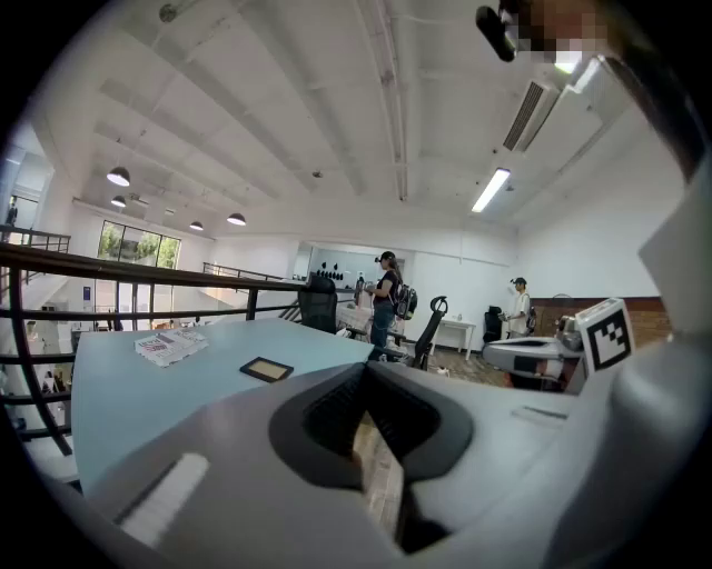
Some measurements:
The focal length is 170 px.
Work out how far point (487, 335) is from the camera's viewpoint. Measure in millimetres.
3116

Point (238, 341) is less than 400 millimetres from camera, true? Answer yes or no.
No

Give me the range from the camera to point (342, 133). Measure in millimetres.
2419

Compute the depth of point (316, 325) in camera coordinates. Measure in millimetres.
1607

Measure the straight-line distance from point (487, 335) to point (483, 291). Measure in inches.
40

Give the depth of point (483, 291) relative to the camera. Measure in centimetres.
348

